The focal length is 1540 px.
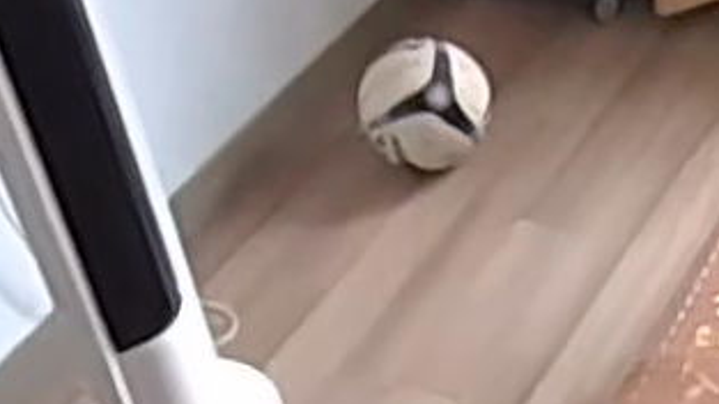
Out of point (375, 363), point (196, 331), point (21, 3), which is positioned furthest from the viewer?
point (375, 363)

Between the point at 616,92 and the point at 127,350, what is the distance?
40.52 inches

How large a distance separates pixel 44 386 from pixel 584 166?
89.3 cm

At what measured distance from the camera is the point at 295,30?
8.796 feet

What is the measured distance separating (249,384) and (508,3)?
103.7 cm

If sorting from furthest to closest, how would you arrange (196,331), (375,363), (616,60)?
(616,60), (375,363), (196,331)

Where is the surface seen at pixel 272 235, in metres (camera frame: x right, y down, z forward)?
(-0.135, 0.052, 2.450)

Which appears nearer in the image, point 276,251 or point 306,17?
point 276,251

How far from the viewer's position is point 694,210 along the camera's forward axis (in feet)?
7.64

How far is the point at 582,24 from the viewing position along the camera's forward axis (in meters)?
2.76

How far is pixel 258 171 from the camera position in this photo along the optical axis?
253.2cm

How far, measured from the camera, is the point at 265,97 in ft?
8.84

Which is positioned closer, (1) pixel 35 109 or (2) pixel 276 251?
(1) pixel 35 109

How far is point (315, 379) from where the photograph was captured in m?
2.23

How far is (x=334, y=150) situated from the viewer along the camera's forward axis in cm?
252.3

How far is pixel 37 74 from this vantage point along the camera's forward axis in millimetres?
1714

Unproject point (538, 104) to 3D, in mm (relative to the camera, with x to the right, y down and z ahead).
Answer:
(302, -165, 2582)

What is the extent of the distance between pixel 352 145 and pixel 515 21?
454mm

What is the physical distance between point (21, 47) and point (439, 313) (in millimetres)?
831

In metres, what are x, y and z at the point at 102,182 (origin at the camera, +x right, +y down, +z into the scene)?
(-0.295, -0.023, 1.825)

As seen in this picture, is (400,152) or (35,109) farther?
(400,152)

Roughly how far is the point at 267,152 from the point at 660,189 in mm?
644

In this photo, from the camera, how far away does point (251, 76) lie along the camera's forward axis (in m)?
2.67
